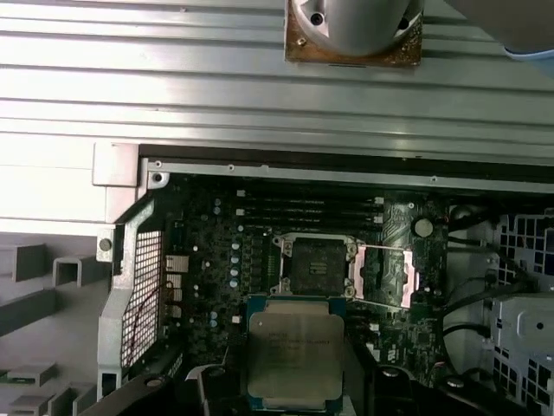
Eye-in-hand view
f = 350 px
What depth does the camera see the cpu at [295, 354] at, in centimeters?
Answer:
~15.1 cm
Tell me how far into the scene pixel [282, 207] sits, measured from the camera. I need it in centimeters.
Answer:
~37.9 cm
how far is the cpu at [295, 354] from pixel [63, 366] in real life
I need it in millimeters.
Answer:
~374 mm
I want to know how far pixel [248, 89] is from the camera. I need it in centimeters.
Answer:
~40.5 cm
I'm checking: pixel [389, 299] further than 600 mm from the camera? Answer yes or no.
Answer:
no
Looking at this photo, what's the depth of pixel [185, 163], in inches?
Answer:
~9.2 in
